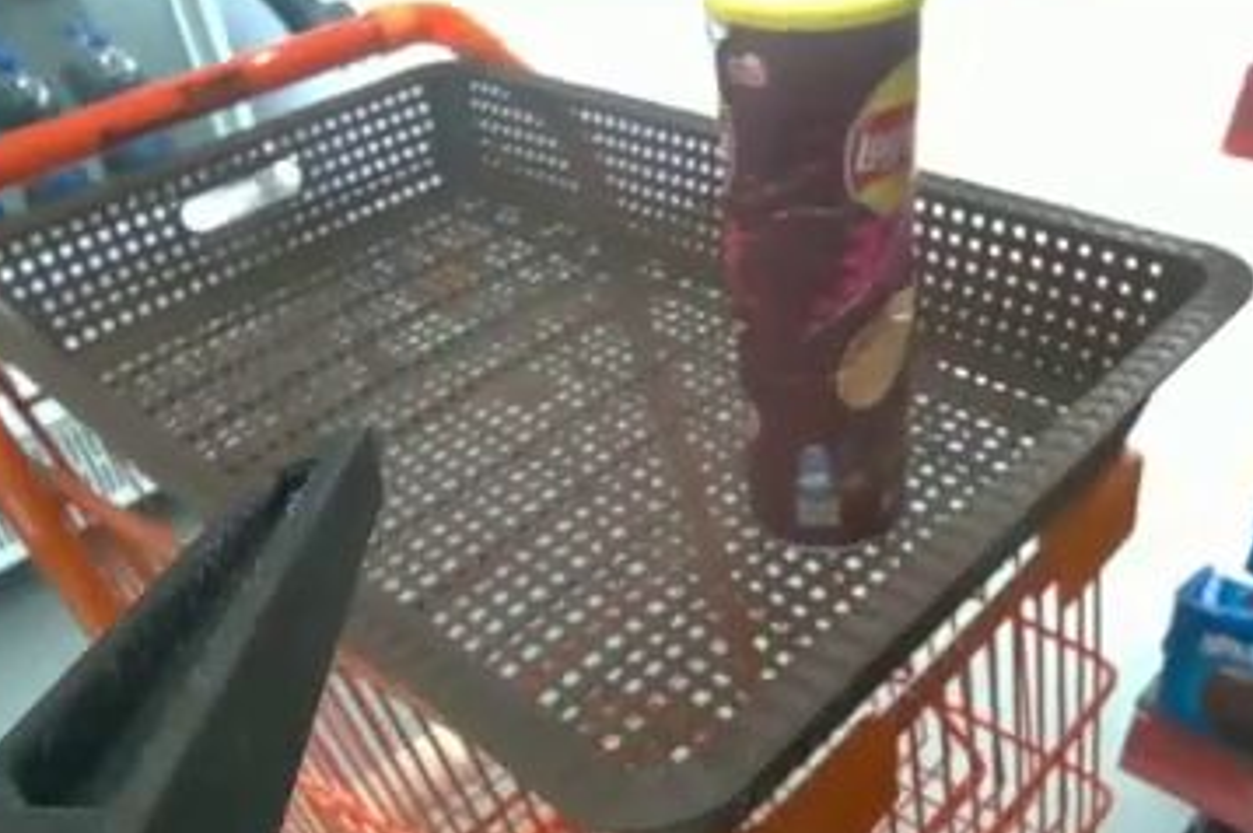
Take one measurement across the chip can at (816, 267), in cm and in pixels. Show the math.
Actual size ≈ 6.5 cm
Opposite edges: (725, 271), (914, 264)
Apparent size = √((914 − 725)² + (271 − 264)²) = 189 px
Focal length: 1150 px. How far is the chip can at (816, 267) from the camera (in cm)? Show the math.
Distance from the camera = focal length × actual size ÷ apparent size = 1150 × 6.5 ÷ 189 = 39.6 cm
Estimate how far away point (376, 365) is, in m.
0.627
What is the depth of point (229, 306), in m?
0.685
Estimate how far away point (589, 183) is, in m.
0.706
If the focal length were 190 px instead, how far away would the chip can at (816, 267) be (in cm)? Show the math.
Distance from the camera = focal length × actual size ÷ apparent size = 190 × 6.5 ÷ 189 = 6.5 cm
